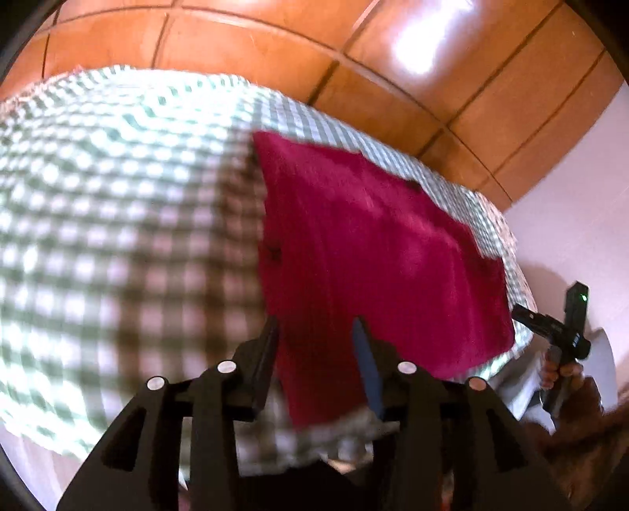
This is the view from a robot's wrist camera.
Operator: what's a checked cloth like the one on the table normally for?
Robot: covering a table
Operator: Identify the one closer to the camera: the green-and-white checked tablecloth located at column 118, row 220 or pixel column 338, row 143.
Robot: The nearer one is the green-and-white checked tablecloth located at column 118, row 220.
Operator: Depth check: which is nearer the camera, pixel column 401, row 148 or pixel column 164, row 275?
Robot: Closer: pixel column 164, row 275
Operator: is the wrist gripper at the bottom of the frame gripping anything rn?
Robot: no, nothing between its jaws
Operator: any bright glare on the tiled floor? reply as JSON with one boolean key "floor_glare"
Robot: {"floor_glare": true}
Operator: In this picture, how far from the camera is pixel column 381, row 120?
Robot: Around 0.560m.
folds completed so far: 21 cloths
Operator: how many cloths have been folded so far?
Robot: 21 cloths
